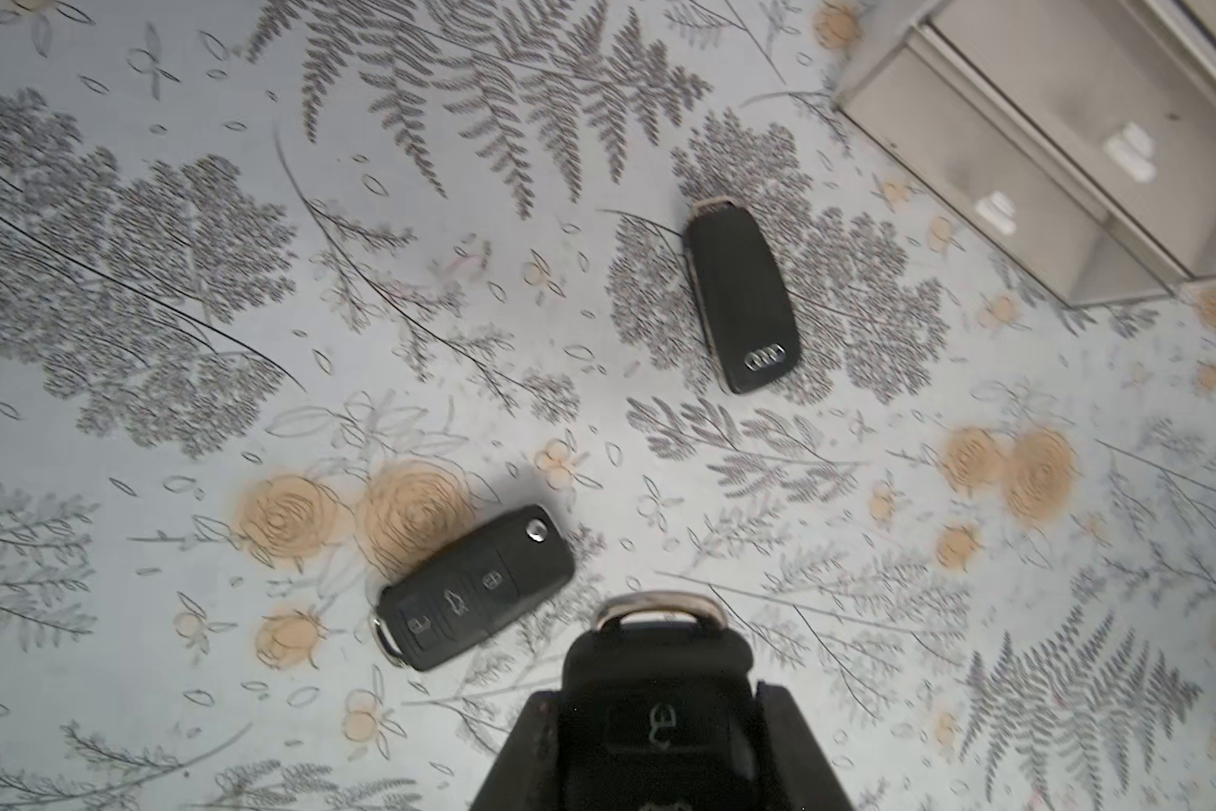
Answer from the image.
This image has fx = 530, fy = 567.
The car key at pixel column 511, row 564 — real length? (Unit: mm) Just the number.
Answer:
71
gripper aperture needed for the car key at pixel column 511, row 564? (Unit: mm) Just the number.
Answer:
33
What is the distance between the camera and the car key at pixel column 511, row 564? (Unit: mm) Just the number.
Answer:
183
